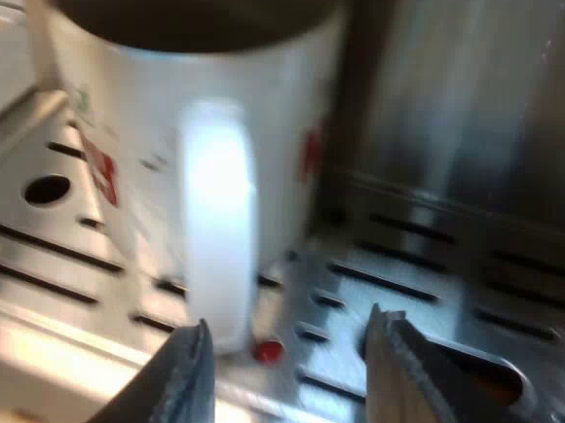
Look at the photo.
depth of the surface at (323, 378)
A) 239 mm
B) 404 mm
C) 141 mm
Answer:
A) 239 mm
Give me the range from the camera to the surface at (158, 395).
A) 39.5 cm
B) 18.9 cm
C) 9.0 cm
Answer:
C) 9.0 cm
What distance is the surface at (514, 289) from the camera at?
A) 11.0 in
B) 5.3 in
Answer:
A) 11.0 in
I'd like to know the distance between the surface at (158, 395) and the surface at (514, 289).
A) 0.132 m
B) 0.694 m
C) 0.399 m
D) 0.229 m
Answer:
D) 0.229 m
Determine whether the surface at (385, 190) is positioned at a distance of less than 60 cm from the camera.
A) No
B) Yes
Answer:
B) Yes
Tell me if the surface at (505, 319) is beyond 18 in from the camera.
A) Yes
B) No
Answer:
B) No
